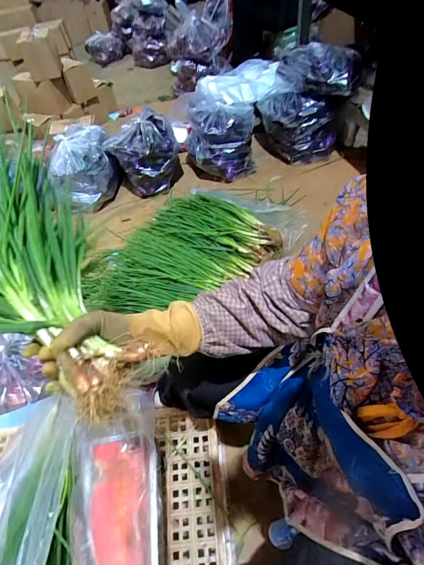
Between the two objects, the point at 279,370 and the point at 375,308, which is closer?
the point at 375,308

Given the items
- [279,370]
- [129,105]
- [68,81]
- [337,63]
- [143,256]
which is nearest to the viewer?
[279,370]

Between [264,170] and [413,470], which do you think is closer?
[413,470]

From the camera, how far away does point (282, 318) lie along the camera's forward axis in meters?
0.392

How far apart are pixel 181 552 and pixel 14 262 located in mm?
578

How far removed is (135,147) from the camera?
1.380 metres

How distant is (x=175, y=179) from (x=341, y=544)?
154.2 cm

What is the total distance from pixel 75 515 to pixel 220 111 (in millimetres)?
1455

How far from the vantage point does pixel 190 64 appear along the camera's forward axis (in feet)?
6.174

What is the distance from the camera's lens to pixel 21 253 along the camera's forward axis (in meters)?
0.351

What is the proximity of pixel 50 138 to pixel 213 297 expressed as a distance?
152.9 centimetres

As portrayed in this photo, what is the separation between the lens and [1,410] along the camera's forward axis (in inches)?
33.35

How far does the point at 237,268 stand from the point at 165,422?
1.550 ft

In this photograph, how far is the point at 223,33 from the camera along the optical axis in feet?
6.386

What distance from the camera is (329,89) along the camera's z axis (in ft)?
4.248

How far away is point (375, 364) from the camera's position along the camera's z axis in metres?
0.293

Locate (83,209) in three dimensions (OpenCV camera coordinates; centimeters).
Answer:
(-59.6, -34.1, 146.5)

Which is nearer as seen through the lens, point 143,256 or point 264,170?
point 143,256

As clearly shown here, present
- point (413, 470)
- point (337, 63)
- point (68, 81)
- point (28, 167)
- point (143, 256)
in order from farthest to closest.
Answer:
point (68, 81)
point (337, 63)
point (143, 256)
point (28, 167)
point (413, 470)

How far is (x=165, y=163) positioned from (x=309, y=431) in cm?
124.2

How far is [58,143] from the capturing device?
1.486 m

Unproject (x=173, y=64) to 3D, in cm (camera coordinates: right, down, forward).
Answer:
(-22.8, -129.3, 187.5)

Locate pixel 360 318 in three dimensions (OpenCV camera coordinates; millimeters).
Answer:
(144, 35, 307)
